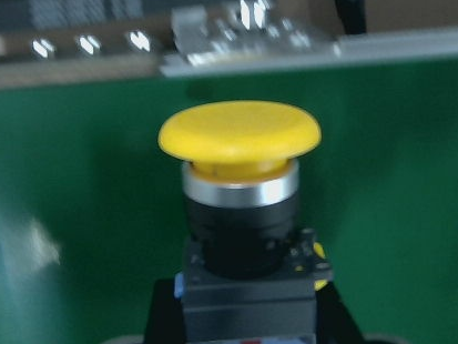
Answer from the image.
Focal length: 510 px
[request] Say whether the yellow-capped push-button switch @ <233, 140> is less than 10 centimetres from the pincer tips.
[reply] yes
